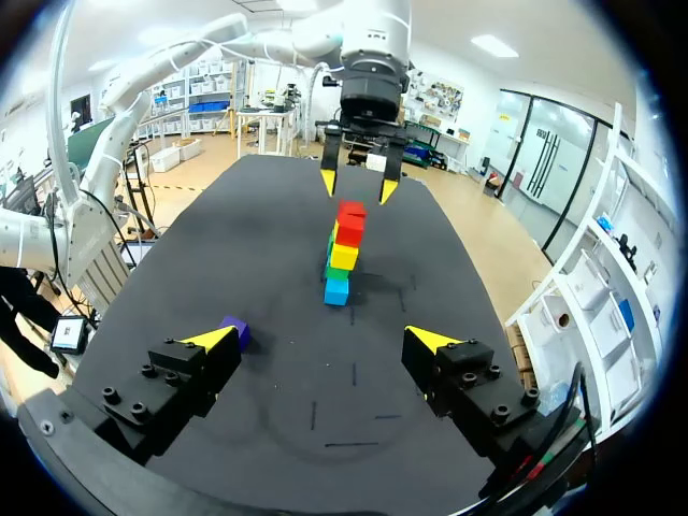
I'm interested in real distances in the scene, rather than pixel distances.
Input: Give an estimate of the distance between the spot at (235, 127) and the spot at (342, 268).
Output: Around 4.31 meters, point to point.
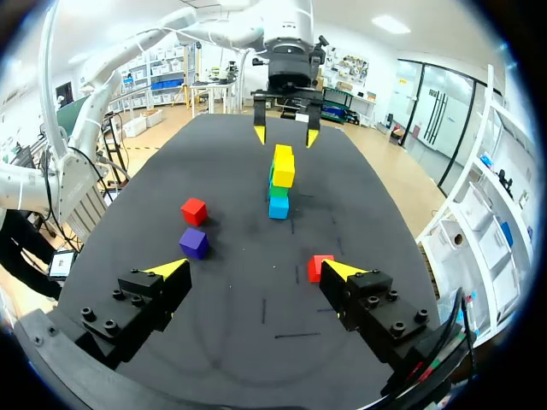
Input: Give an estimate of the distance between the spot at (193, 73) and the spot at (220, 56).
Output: Around 0.76 meters, point to point.
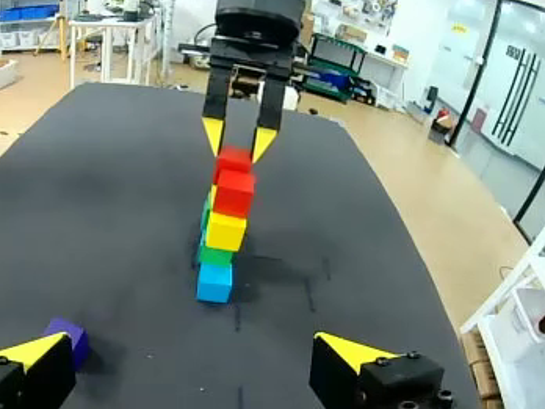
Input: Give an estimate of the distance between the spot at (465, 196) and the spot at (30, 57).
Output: Around 5.23 meters, point to point.
